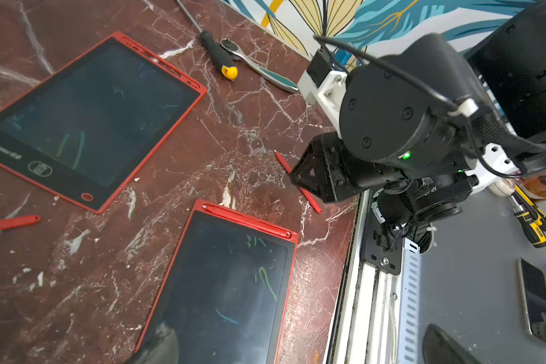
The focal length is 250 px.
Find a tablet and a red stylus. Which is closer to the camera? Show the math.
Tablet: at (84, 129), depth ≈ 29.6 cm
Red stylus: at (281, 160), depth ≈ 39.4 cm
Depths: 29.6 < 39.4
Closer to the camera: tablet
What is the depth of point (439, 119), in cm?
13.6
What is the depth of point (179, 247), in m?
0.289
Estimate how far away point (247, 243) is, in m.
0.322
